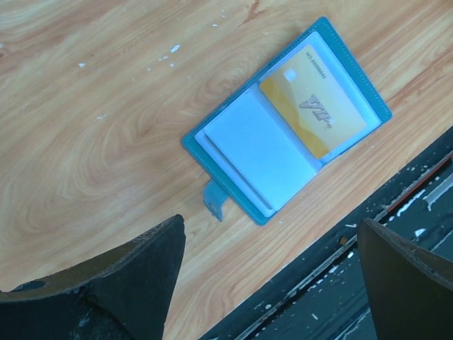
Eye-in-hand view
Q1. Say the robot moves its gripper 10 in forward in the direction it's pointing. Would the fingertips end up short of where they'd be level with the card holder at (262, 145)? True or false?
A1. False

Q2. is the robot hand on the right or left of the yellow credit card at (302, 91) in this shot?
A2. Left

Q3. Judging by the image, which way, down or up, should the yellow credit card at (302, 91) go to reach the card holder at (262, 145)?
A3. Down

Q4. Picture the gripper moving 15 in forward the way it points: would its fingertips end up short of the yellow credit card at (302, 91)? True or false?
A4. False

